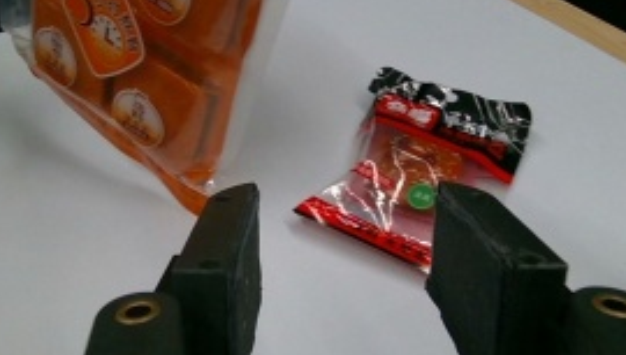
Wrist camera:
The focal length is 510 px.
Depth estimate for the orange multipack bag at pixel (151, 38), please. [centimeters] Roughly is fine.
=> About 26cm
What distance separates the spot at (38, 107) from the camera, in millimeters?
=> About 396mm
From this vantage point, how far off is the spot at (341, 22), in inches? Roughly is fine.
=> About 19in
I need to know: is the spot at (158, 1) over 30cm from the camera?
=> Nope
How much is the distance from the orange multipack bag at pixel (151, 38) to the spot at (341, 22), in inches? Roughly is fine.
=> About 10in
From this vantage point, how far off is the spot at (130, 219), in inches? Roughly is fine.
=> About 12in
